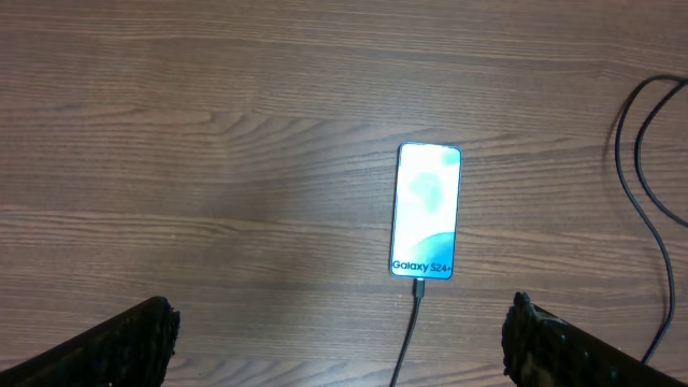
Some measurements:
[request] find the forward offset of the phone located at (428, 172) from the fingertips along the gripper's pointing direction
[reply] Still 31.2 centimeters.
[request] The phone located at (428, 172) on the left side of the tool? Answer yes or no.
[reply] No.
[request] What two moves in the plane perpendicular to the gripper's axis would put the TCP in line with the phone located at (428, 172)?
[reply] Go 9.8 centimeters right and 8.7 centimeters down.
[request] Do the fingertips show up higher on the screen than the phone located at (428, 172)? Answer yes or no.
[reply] No.
